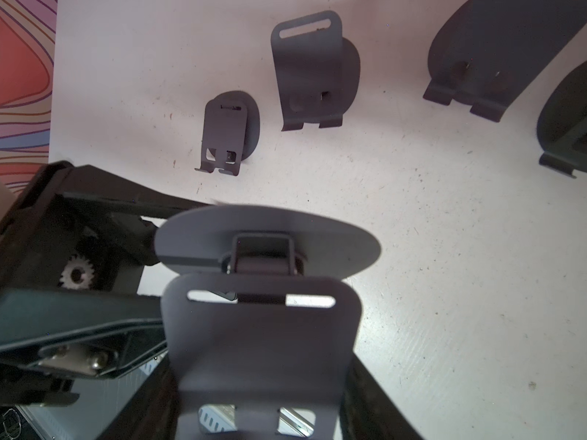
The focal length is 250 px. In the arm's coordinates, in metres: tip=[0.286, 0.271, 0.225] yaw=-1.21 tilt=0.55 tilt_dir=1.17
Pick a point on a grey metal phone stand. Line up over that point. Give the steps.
Grey metal phone stand: pixel (260, 343)
Going straight down, the gripper lands at: (263, 360)
Offset right in the image ≈ 0.007 m
Offset up in the image ≈ 0.018 m
Image right, in the arm's axes = (cos(yaw), sin(yaw)) = (cos(-1.21), sin(-1.21)) = (0.353, -0.936)
Image up, in the arm's axes = (-sin(yaw), cos(yaw)) = (0.936, 0.353)
Move = offset right * image right + offset up * image up = 0.007 * (0.353, -0.936) + 0.018 * (0.936, 0.353) = (0.019, 0.000) m
Target = tip + move = (0.286, 0.271) + (0.019, 0.000) = (0.305, 0.271) m
Length of the move = sqrt(0.019^2 + 0.000^2) = 0.019 m
Lined up already (within 0.02 m)? 0.019 < 0.02, so yes
